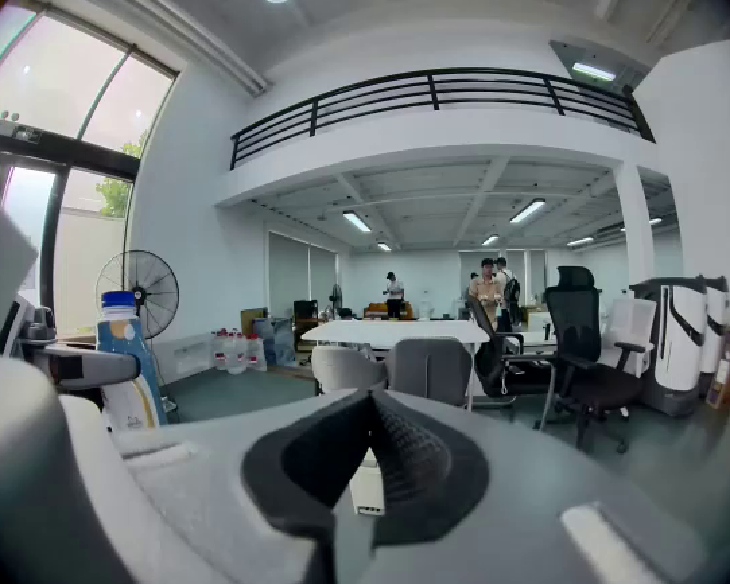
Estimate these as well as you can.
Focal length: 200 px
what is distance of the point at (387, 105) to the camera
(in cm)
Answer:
I'd say 192.8 cm.
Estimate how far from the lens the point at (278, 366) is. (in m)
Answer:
I'd estimate 3.043 m.
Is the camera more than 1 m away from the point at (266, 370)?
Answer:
yes
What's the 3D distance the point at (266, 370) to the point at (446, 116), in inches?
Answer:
148.7 in or so.
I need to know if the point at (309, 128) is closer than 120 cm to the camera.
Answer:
no
